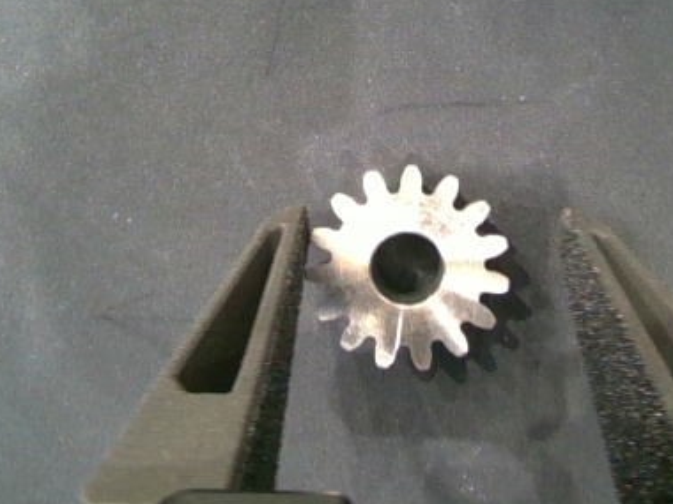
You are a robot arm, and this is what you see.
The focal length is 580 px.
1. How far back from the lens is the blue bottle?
I can't tell, because I don't see any blue bottle.
2. What depth does the camera see the planetary gear at?
5.0 in
3. how far away is point (x=13, y=64) from the camera in this shot
5.8 in
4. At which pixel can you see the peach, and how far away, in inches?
This image doesn't seem to have a peach in it.
